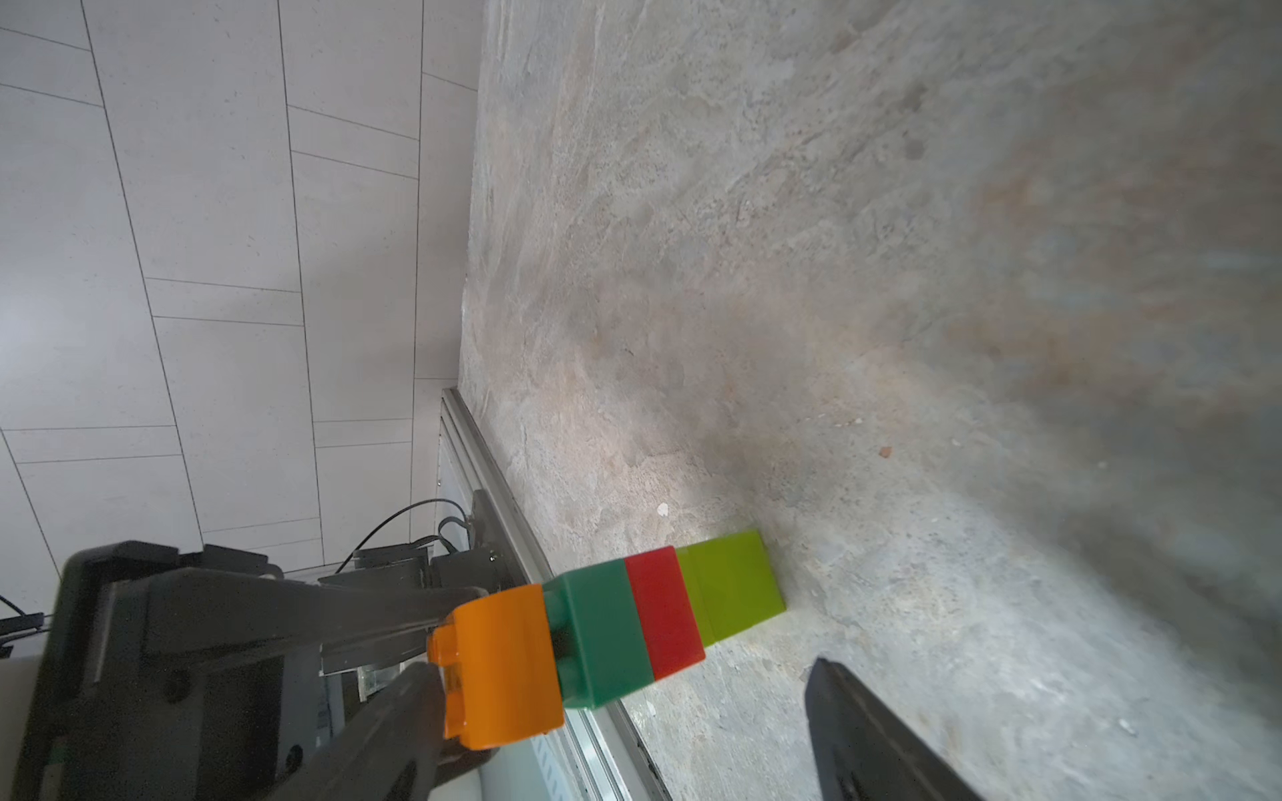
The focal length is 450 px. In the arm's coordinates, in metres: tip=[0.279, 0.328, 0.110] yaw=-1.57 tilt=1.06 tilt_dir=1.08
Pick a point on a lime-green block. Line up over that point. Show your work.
Lime-green block: pixel (728, 574)
Spot straight below the gripper: (873, 584)
Gap right in the image ≈ -0.041 m
Gap up in the image ≈ -0.005 m (measured parallel to the ground, though from here the point appears above the landing spot)
Image right, in the arm's axes = (cos(yaw), sin(yaw)) = (cos(-1.57), sin(-1.57)) = (0.001, -1.000)
Image up, in the arm's axes = (-sin(yaw), cos(yaw)) = (1.000, 0.001)
Move = gap right * image right + gap up * image up = -0.041 * (0.001, -1.000) + (-0.005) * (1.000, 0.001) = (-0.005, 0.041) m
New position = tip + move = (0.279, 0.328) + (-0.005, 0.041) = (0.274, 0.369) m
Length of the move = sqrt((-0.005)^2 + 0.041^2) = 0.041 m
Lined up before the move (within 0.02 m)? 0.041 >= 0.02, so no
